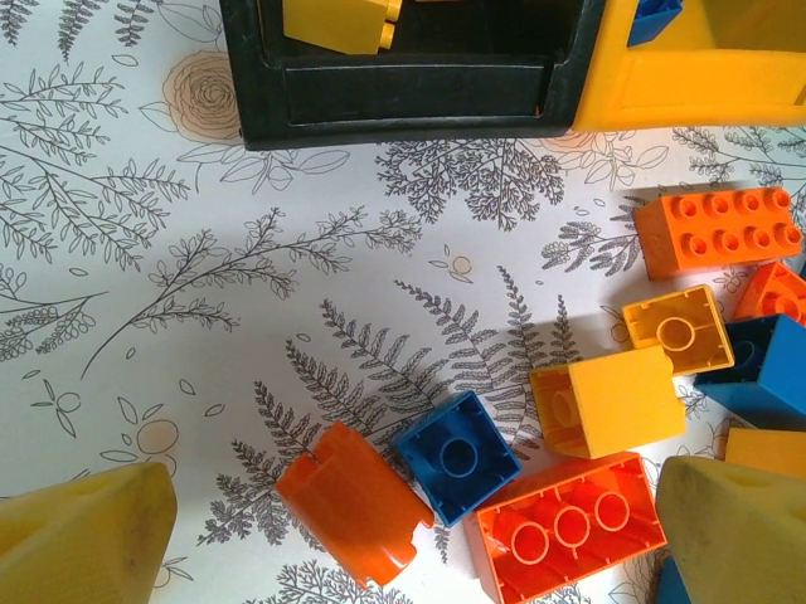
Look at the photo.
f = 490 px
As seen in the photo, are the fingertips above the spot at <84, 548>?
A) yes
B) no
A)
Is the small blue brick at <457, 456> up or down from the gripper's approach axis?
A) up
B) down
B)
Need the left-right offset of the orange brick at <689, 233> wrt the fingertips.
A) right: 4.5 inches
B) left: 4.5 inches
A)
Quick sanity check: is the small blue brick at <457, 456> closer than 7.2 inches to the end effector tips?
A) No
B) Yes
B)
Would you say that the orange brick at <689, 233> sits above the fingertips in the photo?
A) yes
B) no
A)
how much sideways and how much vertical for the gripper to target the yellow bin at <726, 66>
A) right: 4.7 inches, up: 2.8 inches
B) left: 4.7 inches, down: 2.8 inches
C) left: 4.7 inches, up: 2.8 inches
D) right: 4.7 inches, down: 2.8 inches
A)
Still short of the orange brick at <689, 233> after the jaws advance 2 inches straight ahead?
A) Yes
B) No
A)
